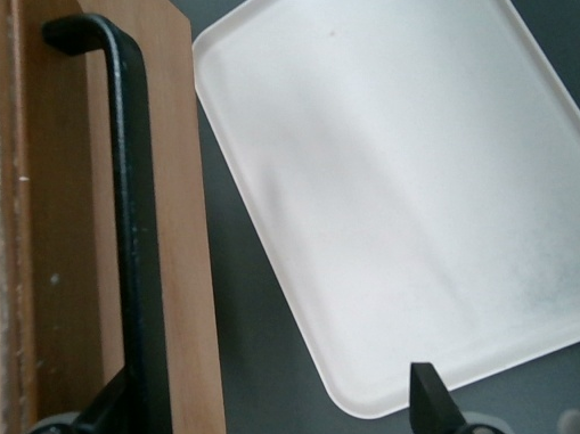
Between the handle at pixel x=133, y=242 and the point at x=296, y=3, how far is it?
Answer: 34.7 centimeters
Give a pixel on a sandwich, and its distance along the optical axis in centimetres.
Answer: I can't find the sandwich in this picture.
